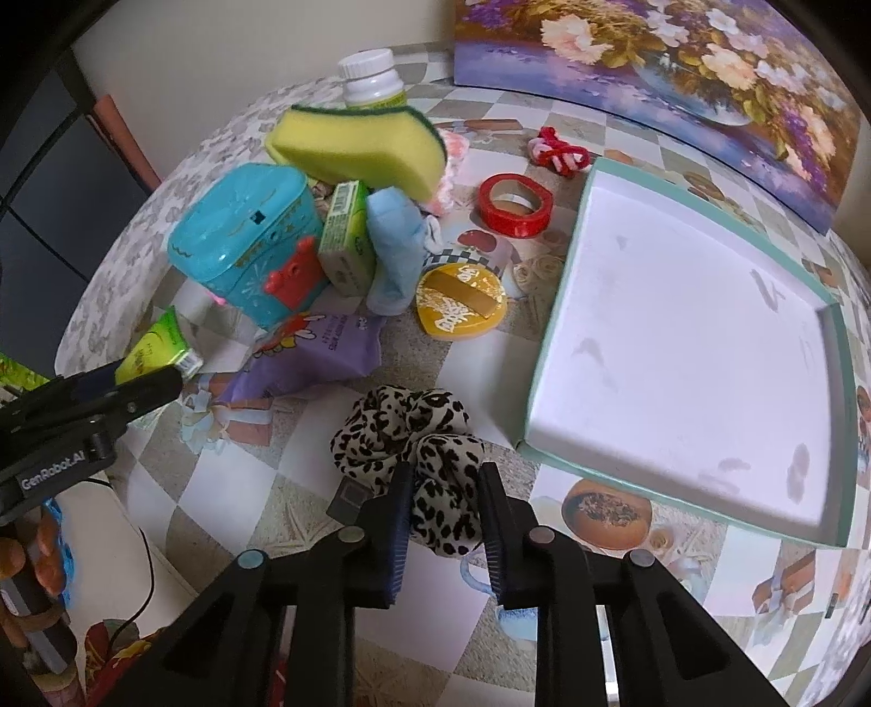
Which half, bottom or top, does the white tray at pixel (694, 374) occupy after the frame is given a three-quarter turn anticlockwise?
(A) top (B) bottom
B
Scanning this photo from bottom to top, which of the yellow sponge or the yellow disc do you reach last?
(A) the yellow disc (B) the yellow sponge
B
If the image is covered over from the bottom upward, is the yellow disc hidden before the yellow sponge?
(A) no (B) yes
B
